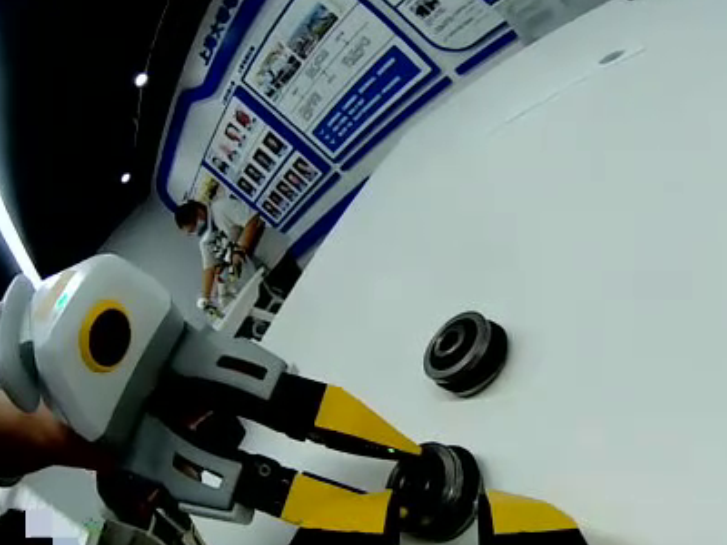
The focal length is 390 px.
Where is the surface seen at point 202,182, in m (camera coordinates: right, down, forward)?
(-1.704, -0.952, 3.720)

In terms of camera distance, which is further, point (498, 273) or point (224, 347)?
point (498, 273)

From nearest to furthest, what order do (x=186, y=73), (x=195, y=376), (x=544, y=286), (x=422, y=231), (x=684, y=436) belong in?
1. (x=684, y=436)
2. (x=195, y=376)
3. (x=544, y=286)
4. (x=422, y=231)
5. (x=186, y=73)

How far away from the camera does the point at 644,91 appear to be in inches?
9.33

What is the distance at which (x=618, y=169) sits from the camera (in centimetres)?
20.0

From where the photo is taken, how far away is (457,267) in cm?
28.4

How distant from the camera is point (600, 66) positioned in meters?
0.35

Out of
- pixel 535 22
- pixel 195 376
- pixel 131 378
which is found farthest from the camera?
pixel 535 22

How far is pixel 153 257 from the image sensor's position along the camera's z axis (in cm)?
408.9

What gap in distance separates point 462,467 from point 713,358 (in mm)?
103

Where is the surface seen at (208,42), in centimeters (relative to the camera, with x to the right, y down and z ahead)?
(-129.8, -179.8, 246.1)

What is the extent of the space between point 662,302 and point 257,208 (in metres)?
3.81

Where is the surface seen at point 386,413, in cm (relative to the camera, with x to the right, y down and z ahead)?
(1.2, 8.6, 22.6)

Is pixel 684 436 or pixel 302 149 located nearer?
pixel 684 436

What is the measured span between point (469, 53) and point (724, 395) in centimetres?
230.3

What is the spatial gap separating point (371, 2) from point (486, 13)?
26.04 inches

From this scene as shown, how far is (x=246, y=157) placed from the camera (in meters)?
3.22

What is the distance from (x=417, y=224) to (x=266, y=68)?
8.622 feet

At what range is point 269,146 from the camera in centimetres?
303.4

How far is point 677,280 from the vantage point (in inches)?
4.65

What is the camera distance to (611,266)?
0.16 m

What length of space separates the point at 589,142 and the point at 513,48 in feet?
6.61

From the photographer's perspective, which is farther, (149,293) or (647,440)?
(149,293)
